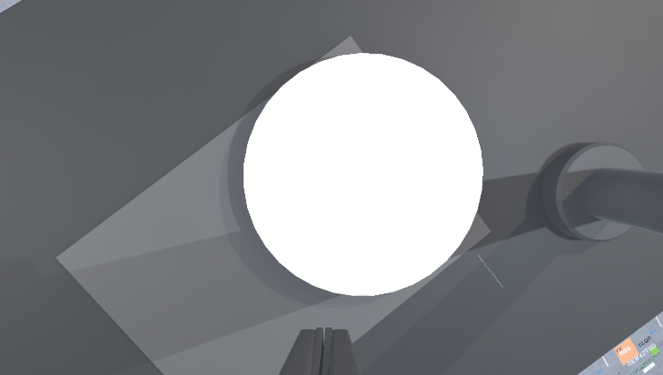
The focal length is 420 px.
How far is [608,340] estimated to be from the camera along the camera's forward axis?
40.0 centimetres

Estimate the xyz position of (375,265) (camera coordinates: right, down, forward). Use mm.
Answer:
(38, 67, 353)

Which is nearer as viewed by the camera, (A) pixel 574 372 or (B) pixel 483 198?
(B) pixel 483 198

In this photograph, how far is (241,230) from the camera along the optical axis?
1.149 feet

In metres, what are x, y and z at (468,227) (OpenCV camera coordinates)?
(0.117, 0.034, 0.352)

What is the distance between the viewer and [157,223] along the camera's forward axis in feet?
1.124

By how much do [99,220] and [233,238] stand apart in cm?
10.6

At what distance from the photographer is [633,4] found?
1.224 feet

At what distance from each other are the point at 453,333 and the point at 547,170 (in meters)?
0.174

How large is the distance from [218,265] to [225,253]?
1.1 centimetres

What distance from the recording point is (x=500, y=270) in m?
0.381

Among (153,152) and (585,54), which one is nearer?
(153,152)

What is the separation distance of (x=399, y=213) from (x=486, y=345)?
15.4 cm

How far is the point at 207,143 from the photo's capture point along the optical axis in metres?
0.341

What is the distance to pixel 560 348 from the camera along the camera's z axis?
39.5 cm

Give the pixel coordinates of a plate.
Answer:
[363,174]

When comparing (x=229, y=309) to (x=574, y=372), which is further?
(x=574, y=372)

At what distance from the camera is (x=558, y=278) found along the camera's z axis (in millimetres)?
389
